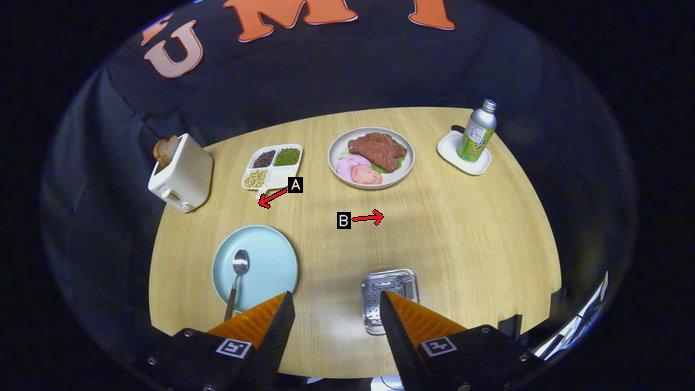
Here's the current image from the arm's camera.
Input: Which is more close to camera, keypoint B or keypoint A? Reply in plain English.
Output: Keypoint B sits closer.
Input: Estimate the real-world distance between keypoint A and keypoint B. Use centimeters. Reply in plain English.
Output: About 29 centimetres, straight-line.
